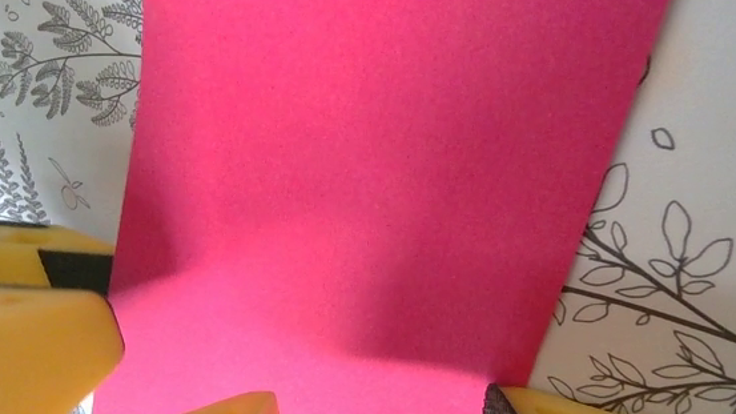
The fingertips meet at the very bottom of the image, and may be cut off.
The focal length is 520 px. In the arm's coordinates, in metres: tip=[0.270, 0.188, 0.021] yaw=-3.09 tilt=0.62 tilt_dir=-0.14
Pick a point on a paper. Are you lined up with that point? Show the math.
Paper: pixel (389, 121)
Going straight down, the gripper lands at: (410, 387)
Gap right in the picture ≈ -0.003 m
Gap up in the picture ≈ 0.050 m
Picture right, in the arm's axes = (cos(yaw), sin(yaw)) = (cos(-3.09), sin(-3.09)) = (-0.999, -0.052)
Picture up, in the arm's axes = (-sin(yaw), cos(yaw)) = (0.052, -0.999)
Move = gap right · picture right + gap up · picture up = -0.003 · (-0.999, -0.052) + 0.050 · (0.052, -0.999) = (0.006, -0.050) m
Goal = tip + move = (0.270, 0.188) + (0.006, -0.050) = (0.276, 0.138) m
Length of the move = √(0.006² + (-0.050)²) = 0.050 m
Lined up (within 0.02 m)? 0.050 ≥ 0.02, so no
